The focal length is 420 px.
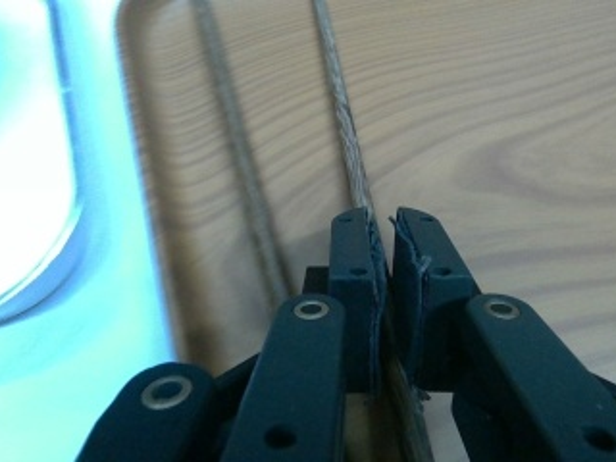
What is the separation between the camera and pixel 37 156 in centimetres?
13.7

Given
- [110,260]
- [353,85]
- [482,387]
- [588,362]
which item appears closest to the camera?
[482,387]

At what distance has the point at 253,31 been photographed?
0.16 metres

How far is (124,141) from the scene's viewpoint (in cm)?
14.0

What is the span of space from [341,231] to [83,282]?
0.249 ft

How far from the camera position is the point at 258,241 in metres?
0.12

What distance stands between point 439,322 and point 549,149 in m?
0.09

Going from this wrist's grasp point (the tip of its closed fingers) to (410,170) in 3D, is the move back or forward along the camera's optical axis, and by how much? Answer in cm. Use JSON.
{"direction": "forward", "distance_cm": 1.8}

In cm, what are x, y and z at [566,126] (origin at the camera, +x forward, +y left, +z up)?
(13.3, -8.7, 3.5)

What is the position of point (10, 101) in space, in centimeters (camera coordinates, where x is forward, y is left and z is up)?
(14.6, 9.8, 4.3)

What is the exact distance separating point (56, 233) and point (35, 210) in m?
0.01

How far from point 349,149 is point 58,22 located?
123 mm

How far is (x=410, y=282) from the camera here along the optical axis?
0.265ft

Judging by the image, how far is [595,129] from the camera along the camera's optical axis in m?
0.13

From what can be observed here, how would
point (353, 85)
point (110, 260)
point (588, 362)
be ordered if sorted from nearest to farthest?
1. point (588, 362)
2. point (110, 260)
3. point (353, 85)

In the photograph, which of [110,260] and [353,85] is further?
[353,85]

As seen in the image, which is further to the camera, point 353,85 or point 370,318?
point 353,85

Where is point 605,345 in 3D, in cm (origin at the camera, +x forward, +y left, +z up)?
(10.3, -7.8, -3.0)

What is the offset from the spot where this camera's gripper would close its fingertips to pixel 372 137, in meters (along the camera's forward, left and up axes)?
(0.024, -0.002, 0.032)

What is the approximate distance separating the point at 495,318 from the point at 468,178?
0.231ft

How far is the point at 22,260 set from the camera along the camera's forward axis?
0.12 metres

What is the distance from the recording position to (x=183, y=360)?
0.10 meters

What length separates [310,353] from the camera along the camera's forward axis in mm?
62

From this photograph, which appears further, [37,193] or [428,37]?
[428,37]

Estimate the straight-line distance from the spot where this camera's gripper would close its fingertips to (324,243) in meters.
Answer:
0.02

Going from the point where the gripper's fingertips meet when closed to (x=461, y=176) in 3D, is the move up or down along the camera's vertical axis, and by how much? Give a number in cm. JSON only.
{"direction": "up", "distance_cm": 1.9}

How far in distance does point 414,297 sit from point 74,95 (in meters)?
0.14
